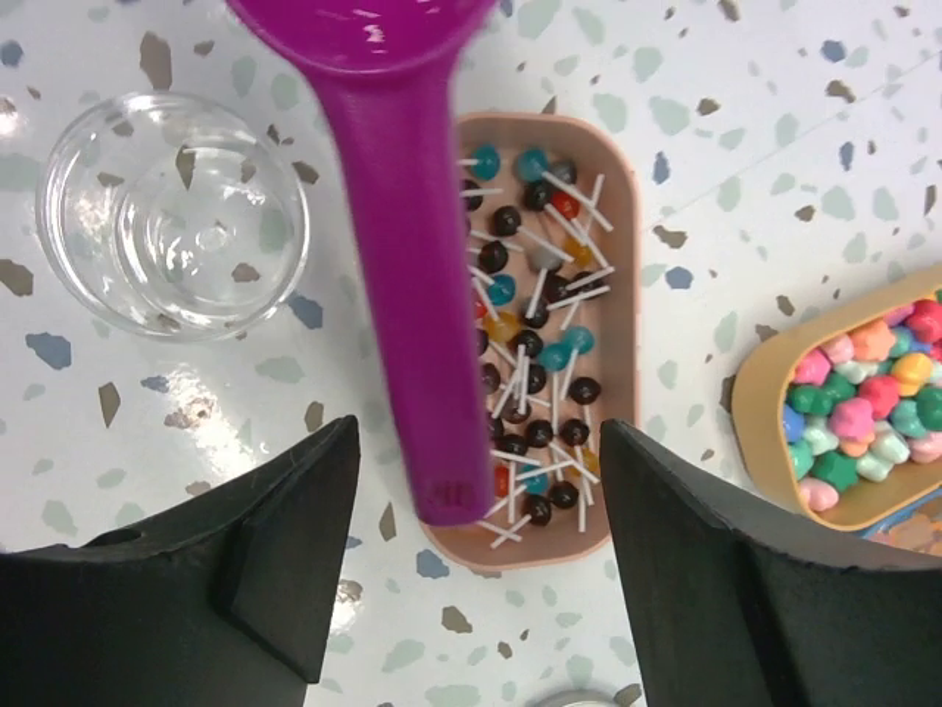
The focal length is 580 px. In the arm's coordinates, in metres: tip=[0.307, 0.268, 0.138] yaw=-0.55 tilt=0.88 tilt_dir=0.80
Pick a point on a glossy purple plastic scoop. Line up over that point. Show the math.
Glossy purple plastic scoop: pixel (377, 59)
Going straight down, the gripper lands at: (477, 432)
Gap right in the picture ≈ -0.029 m
Gap up in the picture ≈ 0.068 m
Picture right, in the arm's axes = (cos(yaw), sin(yaw)) = (cos(-0.55), sin(-0.55)) = (0.853, -0.523)
Picture up, in the arm's axes = (-sin(yaw), cos(yaw)) = (0.523, 0.853)
Move = gap right * picture right + gap up * picture up = -0.029 * (0.853, -0.523) + 0.068 * (0.523, 0.853) = (0.011, 0.073) m
Goal = tip + move = (0.307, 0.268) + (0.011, 0.073) = (0.318, 0.341) m
Length of the move = sqrt(0.011^2 + 0.073^2) = 0.074 m
Already lined up (within 0.02 m)? 0.074 >= 0.02, so no
